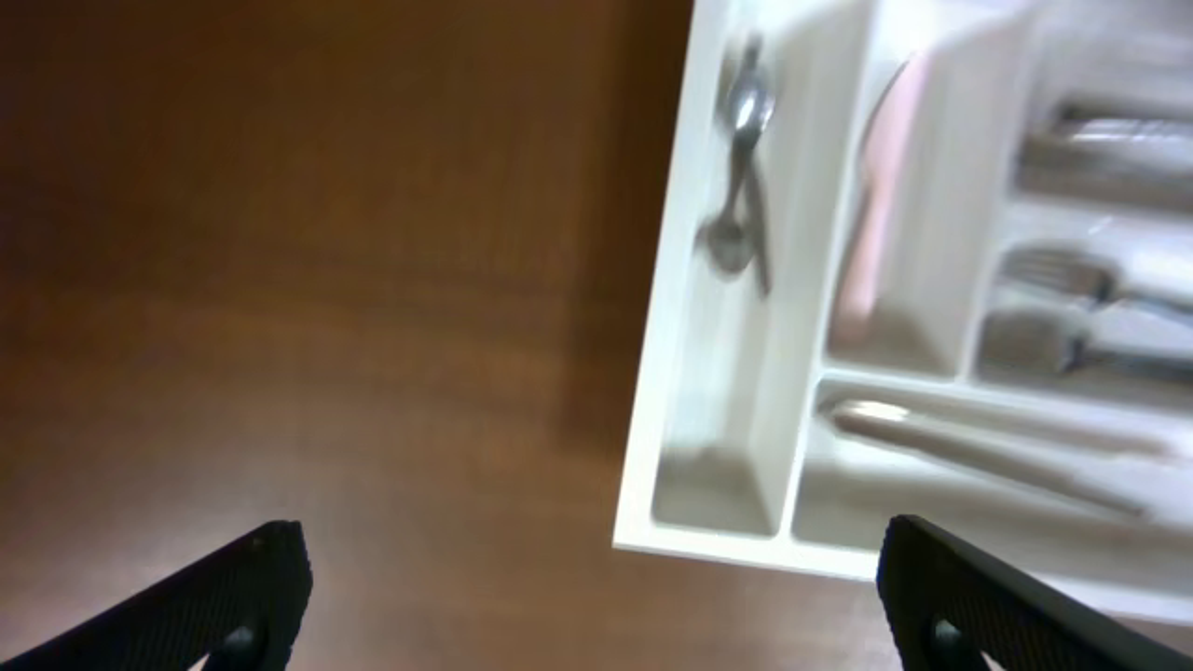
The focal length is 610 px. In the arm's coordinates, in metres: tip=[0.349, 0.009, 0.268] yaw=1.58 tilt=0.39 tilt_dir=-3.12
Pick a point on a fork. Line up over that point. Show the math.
Fork: at (1074, 273)
Where the gripper would land: (600, 364)
Offset right in the picture: about 0.277 m
Offset up in the picture: about 0.057 m
Picture right, in the arm's axes = (cos(yaw), sin(yaw)) = (cos(1.58), sin(1.58)) = (-0.009, 1.000)
Picture up, in the arm's axes = (-sin(yaw), cos(yaw)) = (-1.000, -0.009)
Move = offset right * picture right + offset up * picture up = 0.277 * (-0.009, 1.000) + 0.057 * (-1.000, -0.009) = (-0.059, 0.276) m
Target = tip + move = (0.349, 0.009) + (-0.059, 0.276) = (0.290, 0.285) m
Distance to move = sqrt((-0.059)^2 + 0.276^2) = 0.282 m
Lined up before moving (within 0.02 m)? 0.282 >= 0.02, so no
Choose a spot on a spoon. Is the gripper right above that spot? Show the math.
Spoon: at (748, 105)
Where the gripper would land: (600, 364)
Offset right in the picture: about 0.083 m
Offset up in the picture: about 0.151 m
Picture right, in the arm's axes = (cos(yaw), sin(yaw)) = (cos(1.58), sin(1.58)) = (-0.009, 1.000)
Picture up, in the arm's axes = (-sin(yaw), cos(yaw)) = (-1.000, -0.009)
Move = offset right * picture right + offset up * picture up = 0.083 * (-0.009, 1.000) + 0.151 * (-1.000, -0.009) = (-0.152, 0.082) m
Target = tip + move = (0.349, 0.009) + (-0.152, 0.082) = (0.197, 0.091) m
Distance to move = sqrt((-0.152)^2 + 0.082^2) = 0.173 m
Lined up (within 0.02 m)? 0.173 >= 0.02, so no
